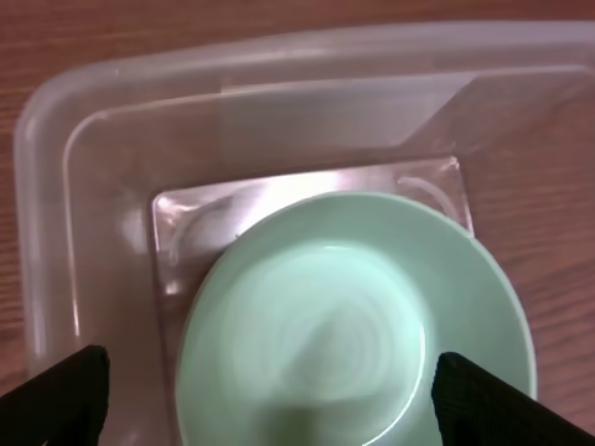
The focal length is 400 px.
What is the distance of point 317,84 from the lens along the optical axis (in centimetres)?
11.9

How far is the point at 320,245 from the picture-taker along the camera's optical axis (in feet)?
0.576

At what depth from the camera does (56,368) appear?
0.248 ft

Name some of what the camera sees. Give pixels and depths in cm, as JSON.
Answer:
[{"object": "top bowl", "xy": [353, 323], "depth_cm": 18.4}, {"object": "container wall", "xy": [39, 138], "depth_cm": 9.1}]

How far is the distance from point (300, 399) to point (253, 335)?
35 mm

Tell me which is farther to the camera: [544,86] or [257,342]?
[257,342]

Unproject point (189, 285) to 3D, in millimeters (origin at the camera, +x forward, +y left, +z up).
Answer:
(189, 52, -30)

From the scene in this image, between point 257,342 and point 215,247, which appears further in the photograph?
point 215,247

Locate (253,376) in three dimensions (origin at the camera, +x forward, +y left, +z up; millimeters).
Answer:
(170, 19, -65)

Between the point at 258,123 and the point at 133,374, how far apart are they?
0.128 m

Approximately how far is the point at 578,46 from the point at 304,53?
0.264 feet

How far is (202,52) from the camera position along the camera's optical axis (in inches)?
4.01

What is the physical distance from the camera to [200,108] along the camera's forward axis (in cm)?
11.8

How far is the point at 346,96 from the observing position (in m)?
0.130

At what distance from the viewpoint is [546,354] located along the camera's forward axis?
0.215 metres

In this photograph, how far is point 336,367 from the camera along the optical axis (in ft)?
0.593

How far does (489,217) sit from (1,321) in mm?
245

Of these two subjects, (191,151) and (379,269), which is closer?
(191,151)
